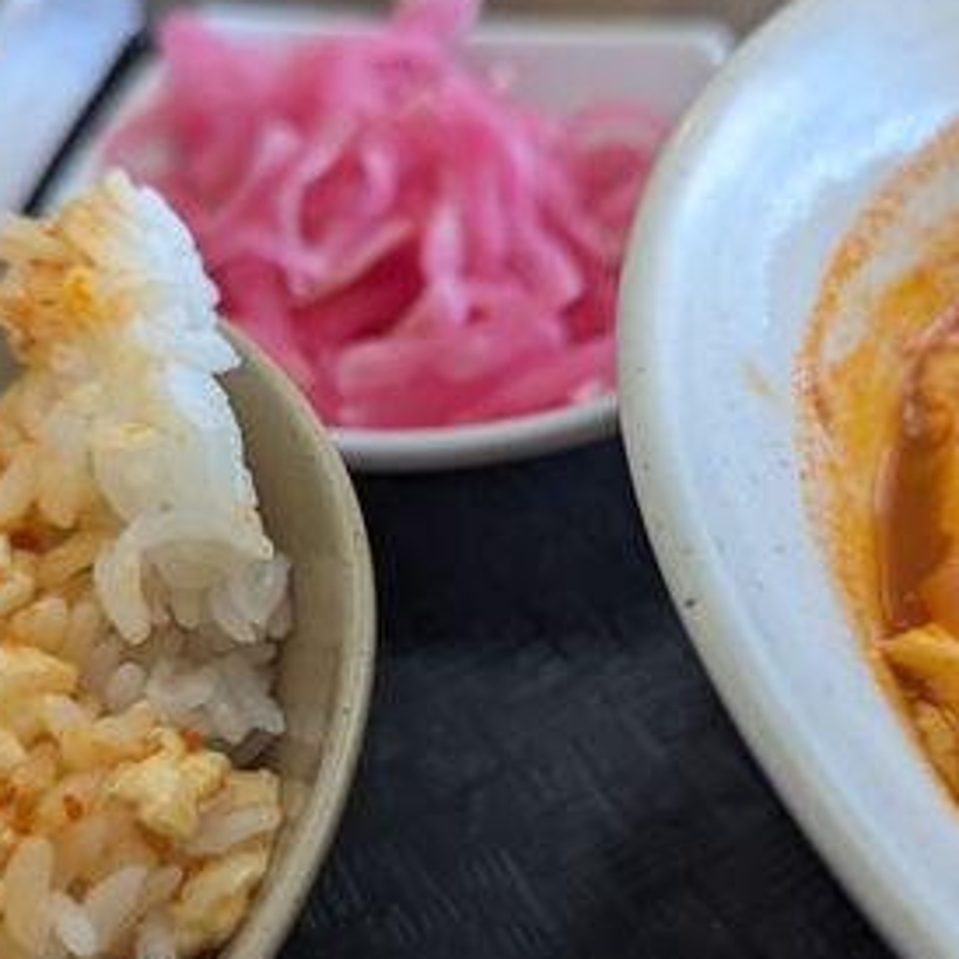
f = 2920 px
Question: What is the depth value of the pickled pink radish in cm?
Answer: 39.9 cm

